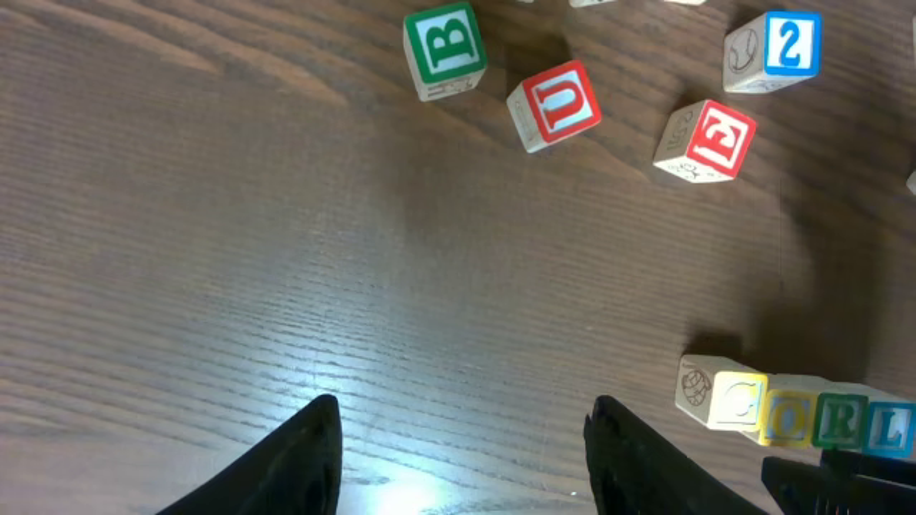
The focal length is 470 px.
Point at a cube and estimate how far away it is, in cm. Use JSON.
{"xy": [444, 45], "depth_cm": 20.0}
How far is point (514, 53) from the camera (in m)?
0.235
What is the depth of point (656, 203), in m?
0.250
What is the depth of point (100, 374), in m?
0.221
